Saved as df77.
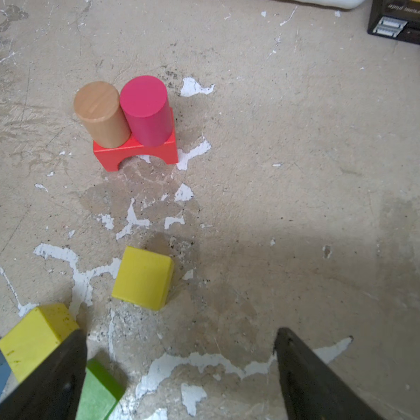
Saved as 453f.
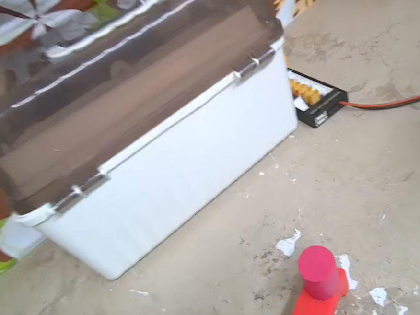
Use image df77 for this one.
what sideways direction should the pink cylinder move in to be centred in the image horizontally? right
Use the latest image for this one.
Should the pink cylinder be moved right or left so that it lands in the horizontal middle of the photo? left
